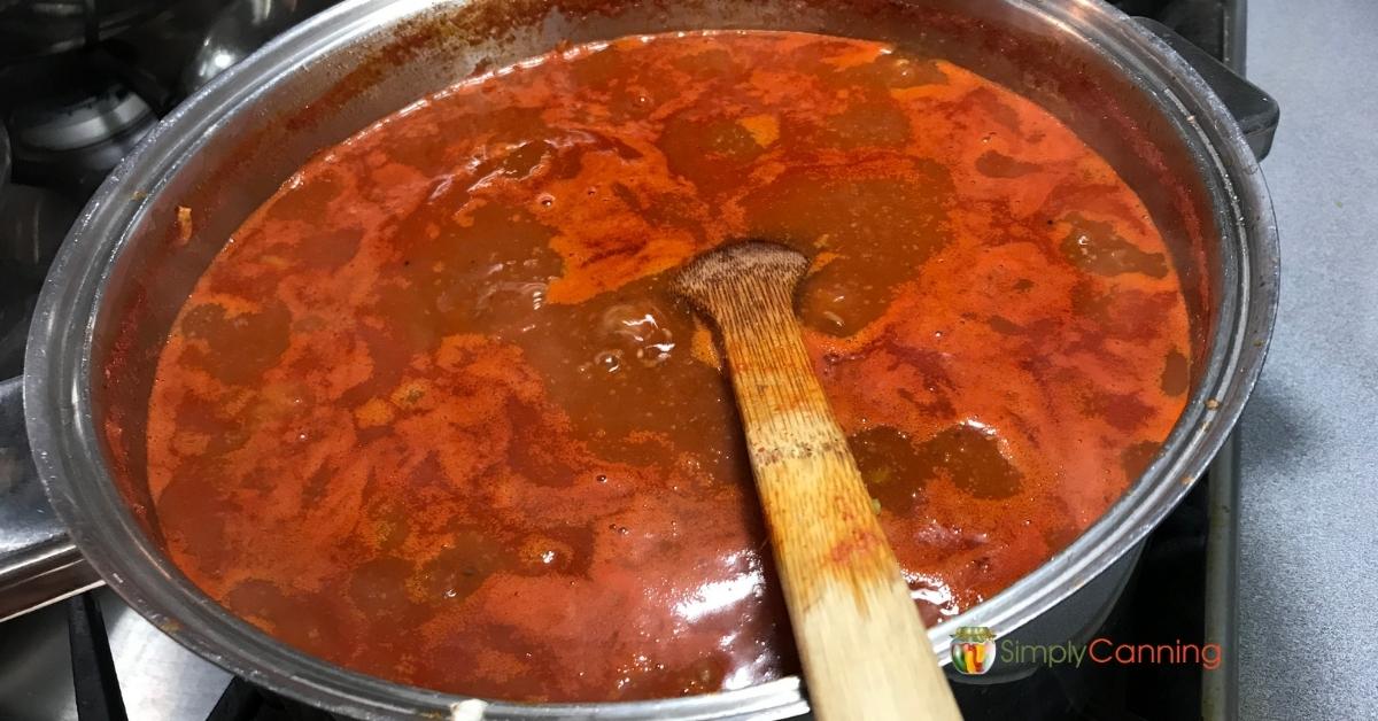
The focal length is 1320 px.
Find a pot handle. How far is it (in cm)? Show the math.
Location: (1228, 90)
Endpoints: (1135, 18), (1272, 134)
Size in the image = sqrt((1272 - 1135)**2 + (134 - 18)**2) = 180 px
Actual size ~ 6.5 cm
Depth = focal length * actual size / size in the image = 1320 * 6.5 / 180 = 47.7 cm
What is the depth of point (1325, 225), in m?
0.616
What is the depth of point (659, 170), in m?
0.543
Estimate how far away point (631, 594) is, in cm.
40.7
